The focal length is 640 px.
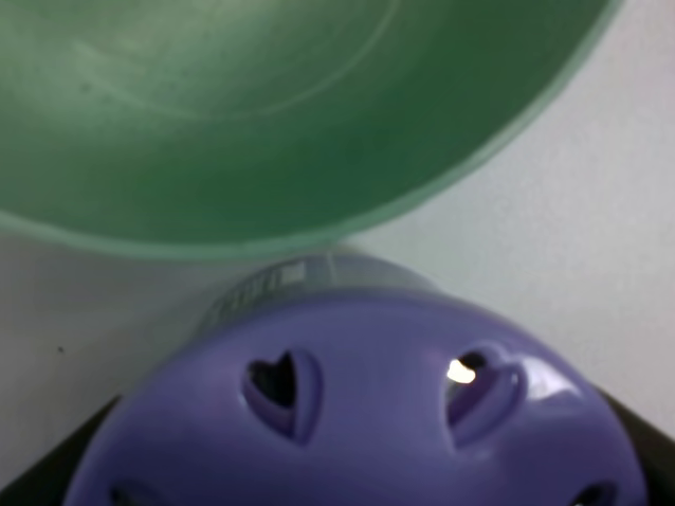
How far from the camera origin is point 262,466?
0.071 metres

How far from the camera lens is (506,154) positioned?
4.90 inches

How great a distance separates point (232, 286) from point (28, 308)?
0.035m

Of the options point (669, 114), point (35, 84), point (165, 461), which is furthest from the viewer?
point (669, 114)

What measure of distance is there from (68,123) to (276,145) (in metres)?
0.033

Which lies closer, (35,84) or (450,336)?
(450,336)

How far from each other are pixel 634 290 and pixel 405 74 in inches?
2.69

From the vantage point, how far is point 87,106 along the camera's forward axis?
4.16 inches

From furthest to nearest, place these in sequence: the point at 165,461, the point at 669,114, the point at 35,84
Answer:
the point at 669,114 → the point at 35,84 → the point at 165,461

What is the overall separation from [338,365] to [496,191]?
0.221 feet

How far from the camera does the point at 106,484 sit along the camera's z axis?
70 millimetres

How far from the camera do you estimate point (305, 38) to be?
11.1 cm

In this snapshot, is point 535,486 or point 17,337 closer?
point 535,486

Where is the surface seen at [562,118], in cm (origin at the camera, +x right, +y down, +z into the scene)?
(4.3, -2.6, 12.5)

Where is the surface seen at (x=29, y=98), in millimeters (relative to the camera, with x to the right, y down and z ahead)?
(-48, -24, 101)

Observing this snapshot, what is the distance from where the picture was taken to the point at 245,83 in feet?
0.365

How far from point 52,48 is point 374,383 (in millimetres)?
77

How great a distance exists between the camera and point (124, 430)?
2.76 inches

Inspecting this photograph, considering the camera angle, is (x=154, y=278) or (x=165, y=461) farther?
(x=154, y=278)

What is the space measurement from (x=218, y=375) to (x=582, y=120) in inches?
3.57

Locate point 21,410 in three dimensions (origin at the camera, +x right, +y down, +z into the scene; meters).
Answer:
(-0.057, 0.028, 0.117)

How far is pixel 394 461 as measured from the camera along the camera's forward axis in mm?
72

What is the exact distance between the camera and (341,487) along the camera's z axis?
0.071 m
